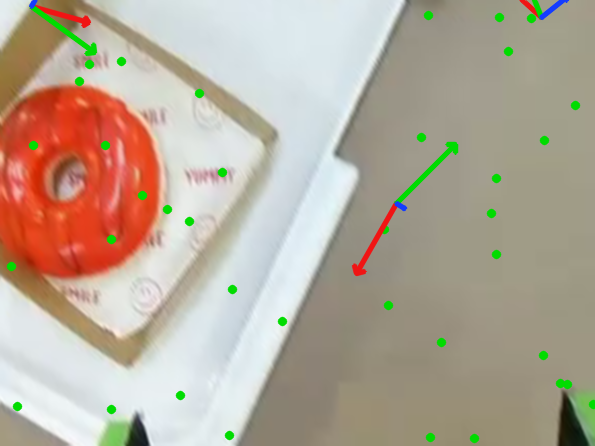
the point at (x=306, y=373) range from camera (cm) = 36
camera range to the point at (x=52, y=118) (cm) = 34
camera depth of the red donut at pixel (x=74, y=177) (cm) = 35
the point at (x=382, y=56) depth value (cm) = 36
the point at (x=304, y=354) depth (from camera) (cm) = 36
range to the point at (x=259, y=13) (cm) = 36
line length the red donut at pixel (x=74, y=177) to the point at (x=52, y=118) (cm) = 3
